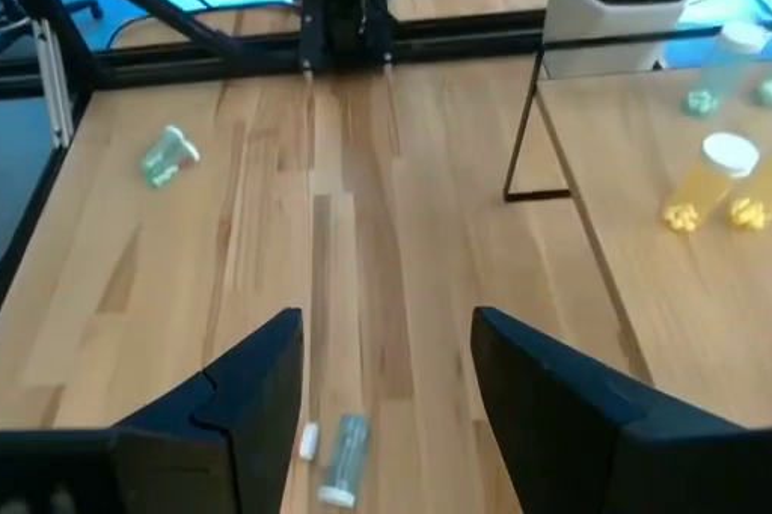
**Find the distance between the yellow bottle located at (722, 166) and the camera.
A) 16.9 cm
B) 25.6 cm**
B

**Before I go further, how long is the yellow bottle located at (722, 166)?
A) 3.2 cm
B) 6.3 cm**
B

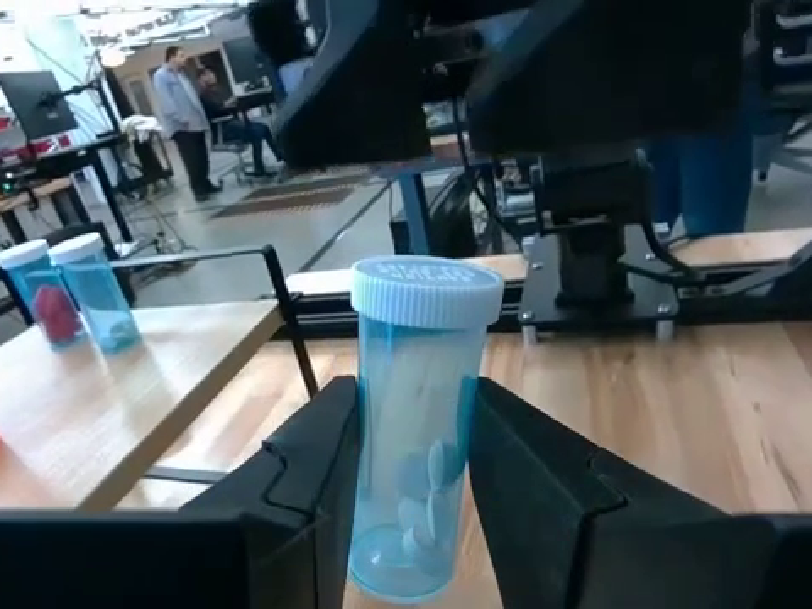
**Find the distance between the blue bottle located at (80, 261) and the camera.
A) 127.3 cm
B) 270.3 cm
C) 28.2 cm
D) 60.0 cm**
C

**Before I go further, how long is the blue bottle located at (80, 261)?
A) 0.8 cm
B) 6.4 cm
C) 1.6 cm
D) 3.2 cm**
B

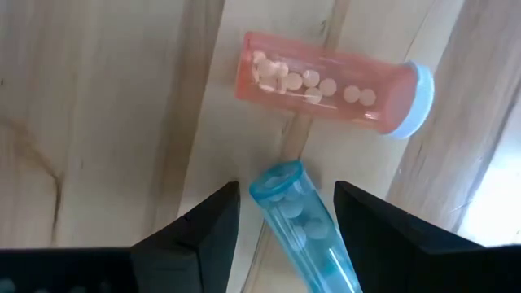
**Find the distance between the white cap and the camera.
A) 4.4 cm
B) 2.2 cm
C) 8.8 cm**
C

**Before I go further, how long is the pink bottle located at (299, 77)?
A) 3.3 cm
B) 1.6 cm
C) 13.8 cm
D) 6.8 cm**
D

